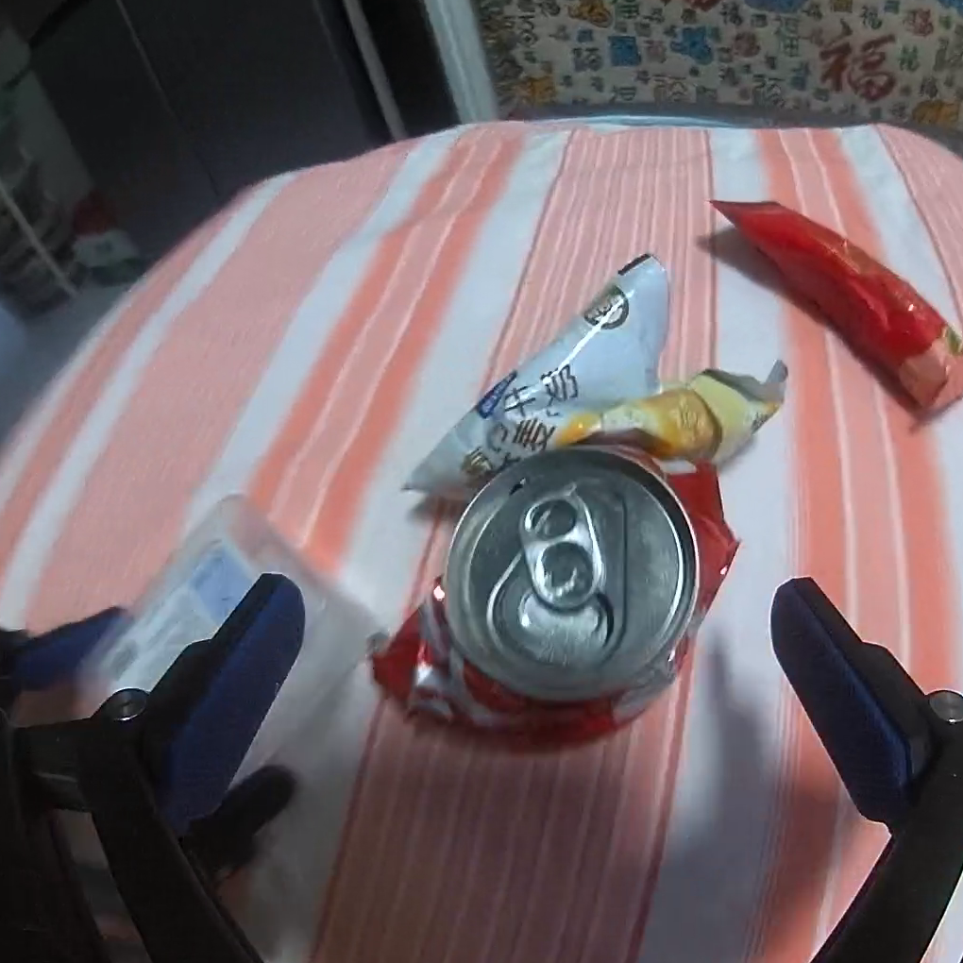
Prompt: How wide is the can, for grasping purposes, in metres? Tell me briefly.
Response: The width of the can is 0.051m.

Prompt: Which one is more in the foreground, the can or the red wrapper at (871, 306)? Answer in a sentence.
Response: Depth-wise, of the can and the red wrapper at (871, 306), the nearer is the can.

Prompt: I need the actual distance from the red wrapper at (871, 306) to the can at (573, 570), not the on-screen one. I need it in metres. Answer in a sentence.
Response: A straight line from the red wrapper at (871, 306) to the can at (573, 570) would be 0.150m long.

